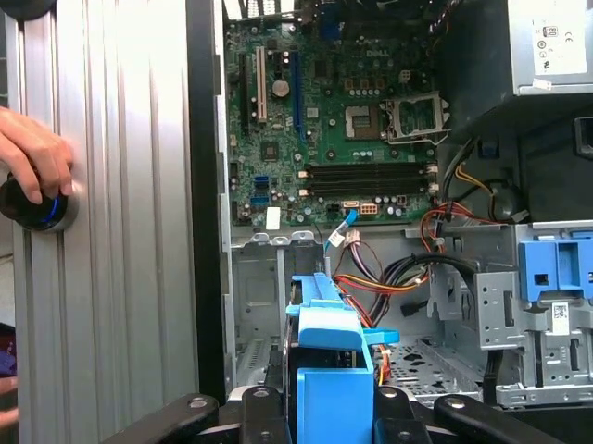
> Give me the range from the camera to the knob @ (40, 211). Use a full sentence.
The knob @ (40, 211) appears at a camera distance of 401 mm.
> How far apart are the knob @ (40, 211) and the table @ (120, 232) in real space, point to point? Use a full sentence.
The Euclidean distance from the knob @ (40, 211) to the table @ (120, 232) measures 85 mm.
> What is the distance between the camera and the surface at (480, 226)? Use a full sentence.
The estimated depth of the surface at (480, 226) from the camera is 330 mm.
> How far into the scene is the table @ (120, 232), counting from the camera? Use a full sentence.
The table @ (120, 232) lies at roughly 443 mm from the camera.
> What's the depth of the surface at (326, 74) in this frame? Use a full sentence.
The surface at (326, 74) has a depth from the camera of 433 mm.
